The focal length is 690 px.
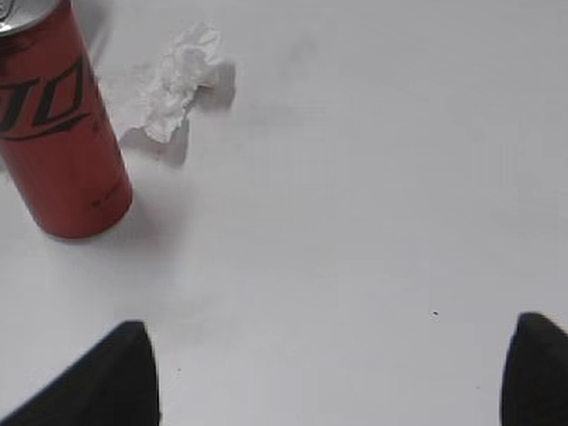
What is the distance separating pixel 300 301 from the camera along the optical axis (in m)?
0.36

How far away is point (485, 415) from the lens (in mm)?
322

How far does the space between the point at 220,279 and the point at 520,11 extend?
1.034 feet

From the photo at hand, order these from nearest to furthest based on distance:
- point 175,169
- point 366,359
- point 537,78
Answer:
point 366,359, point 175,169, point 537,78

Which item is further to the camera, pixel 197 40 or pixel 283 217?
pixel 197 40

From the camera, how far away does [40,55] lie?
0.978 ft

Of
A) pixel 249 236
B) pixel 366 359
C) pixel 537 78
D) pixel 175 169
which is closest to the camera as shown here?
pixel 366 359

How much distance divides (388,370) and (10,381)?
18.2 centimetres

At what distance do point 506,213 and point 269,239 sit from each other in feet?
0.46

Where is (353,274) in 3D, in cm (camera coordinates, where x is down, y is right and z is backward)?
(3.4, 3.8, -37.4)

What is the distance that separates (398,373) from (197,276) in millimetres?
119

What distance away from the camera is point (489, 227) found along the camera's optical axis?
0.39 metres

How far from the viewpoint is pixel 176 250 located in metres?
0.39

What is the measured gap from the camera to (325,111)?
1.487 feet

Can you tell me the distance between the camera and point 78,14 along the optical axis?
1.699 feet

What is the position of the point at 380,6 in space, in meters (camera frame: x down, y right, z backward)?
(-0.156, 0.073, -0.520)

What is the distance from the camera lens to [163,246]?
389mm

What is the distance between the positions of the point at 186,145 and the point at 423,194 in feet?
0.49

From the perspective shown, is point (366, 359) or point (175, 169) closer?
point (366, 359)

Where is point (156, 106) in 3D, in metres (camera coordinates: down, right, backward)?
(-0.065, -0.078, -0.435)

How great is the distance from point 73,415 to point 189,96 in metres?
0.37

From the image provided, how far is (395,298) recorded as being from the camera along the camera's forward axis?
36.4 cm

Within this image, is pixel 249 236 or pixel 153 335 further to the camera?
pixel 249 236
